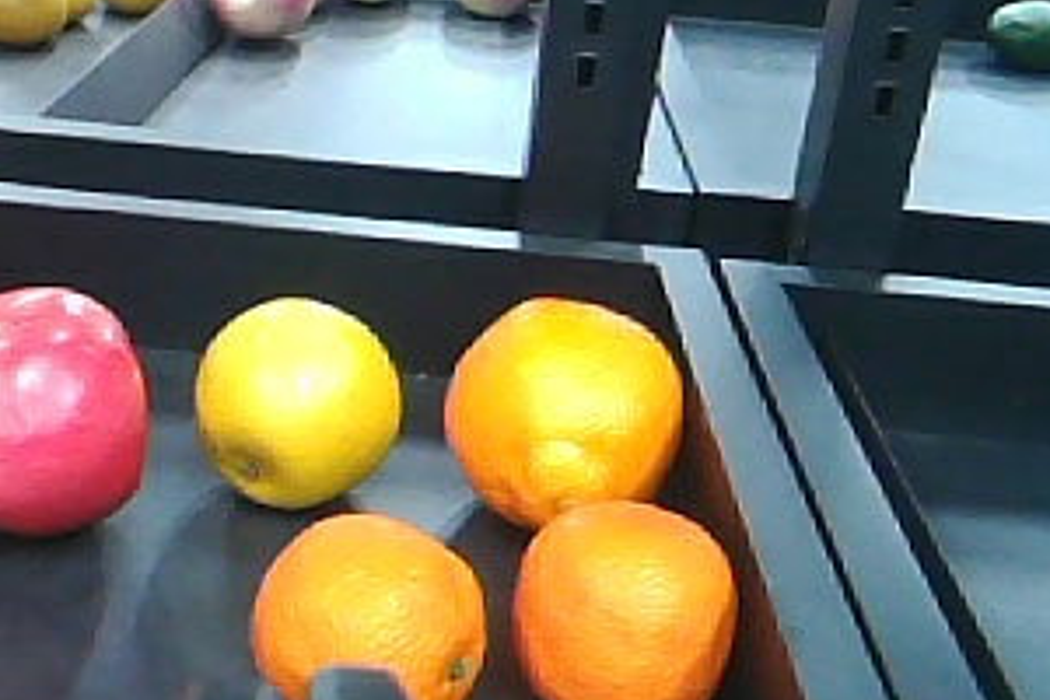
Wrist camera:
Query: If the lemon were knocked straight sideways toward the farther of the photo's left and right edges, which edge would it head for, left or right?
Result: right
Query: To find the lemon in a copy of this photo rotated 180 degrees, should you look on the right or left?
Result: right
